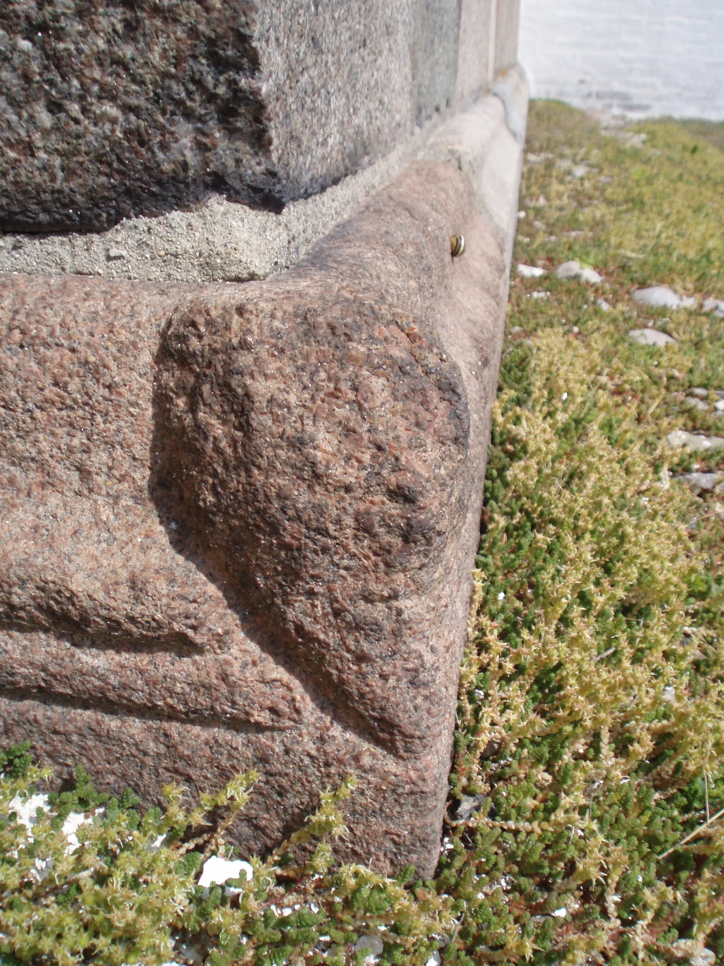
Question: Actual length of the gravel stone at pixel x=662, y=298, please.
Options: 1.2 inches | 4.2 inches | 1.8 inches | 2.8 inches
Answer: 2.8 inches

